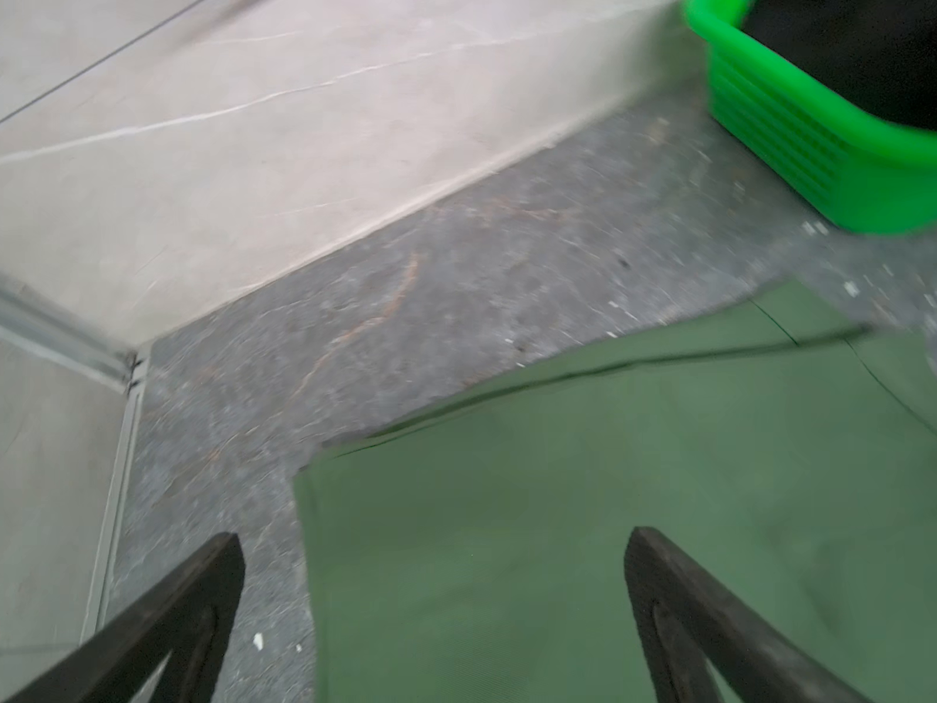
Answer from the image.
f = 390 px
Prompt: alignment move for the green basket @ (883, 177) (cm)?
Response: right 26.3, up 6.1

Prompt: What's the remaining forward stroke to the green basket (cm)? Digits only.
Response: 18.2

